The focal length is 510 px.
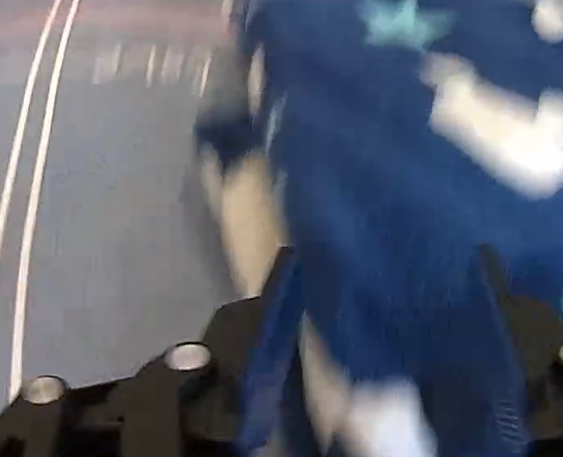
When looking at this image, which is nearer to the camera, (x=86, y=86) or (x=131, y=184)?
(x=131, y=184)

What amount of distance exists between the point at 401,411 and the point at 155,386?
0.072 meters

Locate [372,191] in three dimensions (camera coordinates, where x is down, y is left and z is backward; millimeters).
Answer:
(-12, -29, -162)

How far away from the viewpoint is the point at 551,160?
188 millimetres

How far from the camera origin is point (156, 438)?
68mm

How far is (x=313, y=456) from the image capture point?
15.2cm

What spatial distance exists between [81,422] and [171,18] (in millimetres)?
259

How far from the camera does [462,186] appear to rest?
169mm

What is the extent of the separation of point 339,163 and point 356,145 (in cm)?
1.1

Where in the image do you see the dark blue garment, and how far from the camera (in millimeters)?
(476, 174), 175 millimeters

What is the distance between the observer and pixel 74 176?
0.661 feet

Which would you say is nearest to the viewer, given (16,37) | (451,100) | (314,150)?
(314,150)

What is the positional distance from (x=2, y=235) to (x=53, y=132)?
57 mm

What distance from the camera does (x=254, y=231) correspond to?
0.171 metres

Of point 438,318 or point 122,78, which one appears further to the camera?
point 122,78

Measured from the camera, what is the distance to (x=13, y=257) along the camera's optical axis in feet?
0.575

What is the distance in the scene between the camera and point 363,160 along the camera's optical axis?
6.64 inches

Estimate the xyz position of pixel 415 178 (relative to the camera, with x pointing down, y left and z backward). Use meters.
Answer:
(-0.017, -0.045, -0.166)
